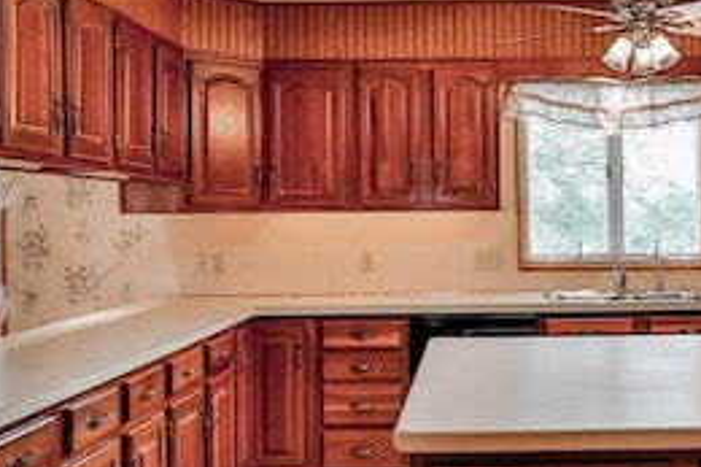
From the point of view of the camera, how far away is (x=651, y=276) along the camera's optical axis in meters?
4.83

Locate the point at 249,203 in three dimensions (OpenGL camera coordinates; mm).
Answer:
(-497, 157, -4826)

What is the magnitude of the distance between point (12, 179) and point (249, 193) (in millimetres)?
1168

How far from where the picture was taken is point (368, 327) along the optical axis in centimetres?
444

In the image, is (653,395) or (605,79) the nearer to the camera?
(653,395)

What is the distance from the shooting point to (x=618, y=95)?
15.4 feet

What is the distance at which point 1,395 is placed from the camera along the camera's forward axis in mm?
2458

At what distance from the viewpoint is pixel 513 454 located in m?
1.79

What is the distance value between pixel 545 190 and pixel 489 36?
91 centimetres

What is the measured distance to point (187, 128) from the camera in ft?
15.4

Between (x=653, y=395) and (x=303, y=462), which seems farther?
(x=303, y=462)

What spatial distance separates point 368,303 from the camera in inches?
178

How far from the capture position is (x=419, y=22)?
480 cm

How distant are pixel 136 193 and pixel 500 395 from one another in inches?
124

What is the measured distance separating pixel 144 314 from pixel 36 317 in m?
0.81

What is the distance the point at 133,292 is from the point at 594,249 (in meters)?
2.50

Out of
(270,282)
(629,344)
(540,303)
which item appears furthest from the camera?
(270,282)

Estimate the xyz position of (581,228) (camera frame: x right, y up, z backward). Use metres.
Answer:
(1.30, 0.03, -4.93)

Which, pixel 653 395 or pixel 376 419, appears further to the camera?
pixel 376 419

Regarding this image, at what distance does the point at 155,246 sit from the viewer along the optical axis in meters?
5.10

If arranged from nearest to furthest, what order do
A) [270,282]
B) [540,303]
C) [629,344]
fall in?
[629,344], [540,303], [270,282]

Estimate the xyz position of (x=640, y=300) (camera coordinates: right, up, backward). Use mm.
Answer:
(1430, -332, -4305)

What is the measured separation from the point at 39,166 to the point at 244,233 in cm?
180
